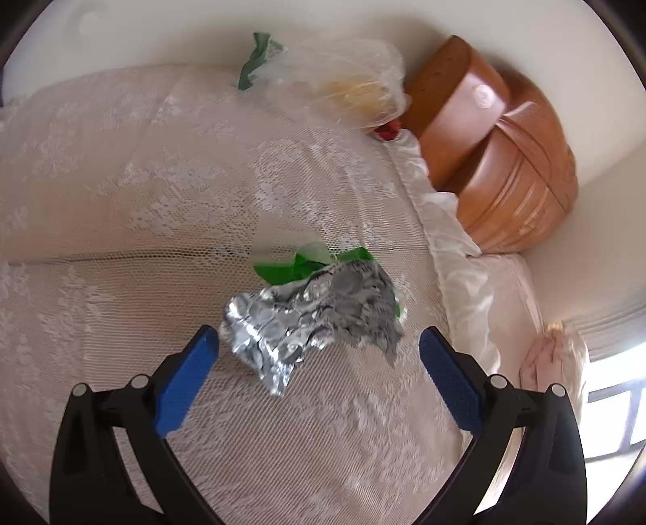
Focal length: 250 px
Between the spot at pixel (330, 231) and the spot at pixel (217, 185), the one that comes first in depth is the spot at pixel (217, 185).
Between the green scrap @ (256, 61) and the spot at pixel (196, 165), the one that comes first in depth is the spot at pixel (196, 165).
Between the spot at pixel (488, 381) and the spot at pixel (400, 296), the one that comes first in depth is the spot at pixel (488, 381).
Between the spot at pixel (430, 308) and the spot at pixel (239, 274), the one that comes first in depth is the spot at pixel (239, 274).
